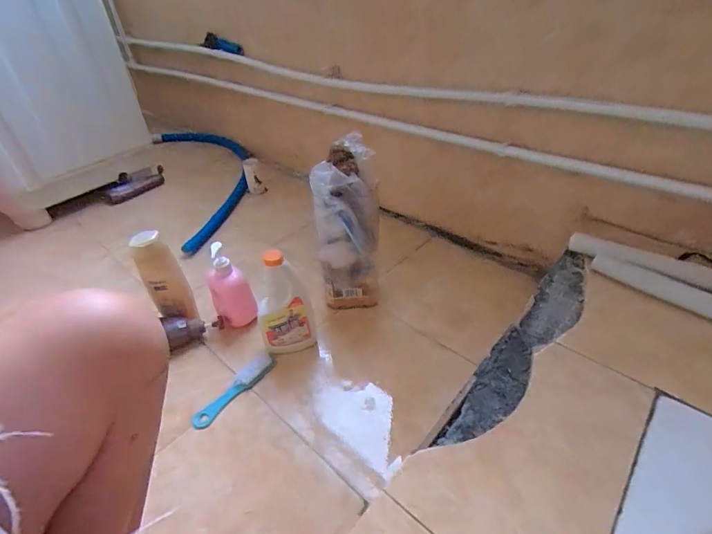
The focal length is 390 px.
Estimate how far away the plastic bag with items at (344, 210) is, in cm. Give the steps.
Opposite edges: (339, 137), (360, 308)
Actual span ≈ 33.2 cm
Span in pixels = √((360 − 339)² + (308 − 137)²) = 172 px
Depth = focal length × actual span ÷ span in pixels = 390 × 33.2 ÷ 172 = 75.3 cm
